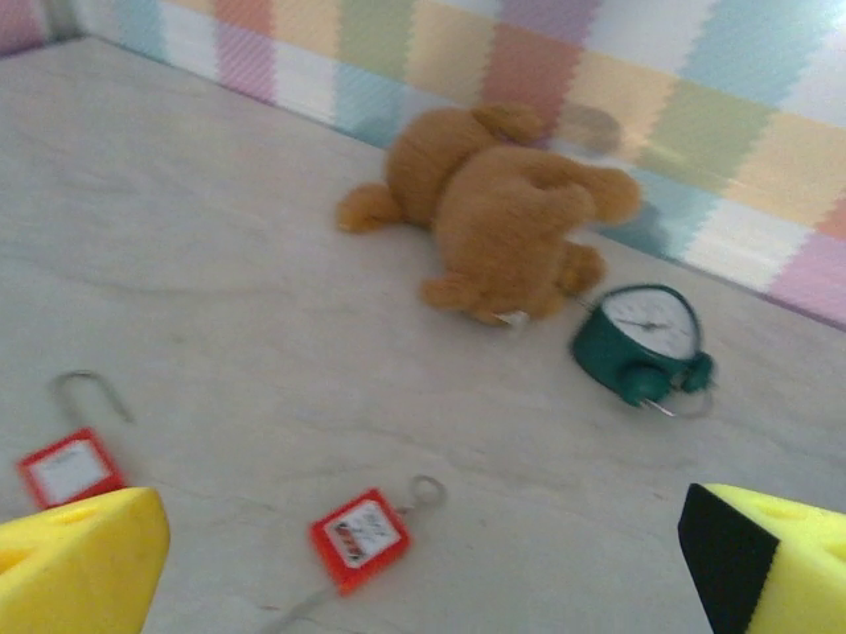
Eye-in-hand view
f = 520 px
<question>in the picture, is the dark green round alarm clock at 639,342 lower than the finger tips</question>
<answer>nope</answer>
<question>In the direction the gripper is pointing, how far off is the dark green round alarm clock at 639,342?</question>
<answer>26 centimeters</answer>
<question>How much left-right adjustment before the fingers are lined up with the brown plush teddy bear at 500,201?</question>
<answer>6 centimeters to the right</answer>
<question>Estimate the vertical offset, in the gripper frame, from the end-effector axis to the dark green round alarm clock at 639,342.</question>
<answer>11 centimeters down</answer>
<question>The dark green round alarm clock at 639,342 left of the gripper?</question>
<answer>nope</answer>
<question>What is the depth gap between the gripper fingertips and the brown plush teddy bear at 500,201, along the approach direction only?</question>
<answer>31 centimeters</answer>
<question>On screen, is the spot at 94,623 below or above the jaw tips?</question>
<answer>below</answer>
